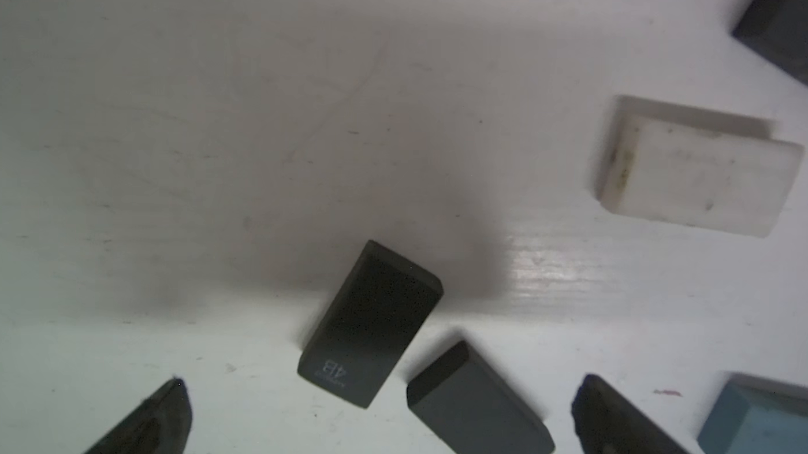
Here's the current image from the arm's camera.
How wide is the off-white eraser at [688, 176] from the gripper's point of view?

2.4 centimetres

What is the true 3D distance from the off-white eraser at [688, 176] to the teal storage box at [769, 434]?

9.0 centimetres

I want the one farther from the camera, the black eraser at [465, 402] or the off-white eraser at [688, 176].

the black eraser

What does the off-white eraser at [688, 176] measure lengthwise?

4.5 centimetres

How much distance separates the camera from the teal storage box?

12.2 centimetres

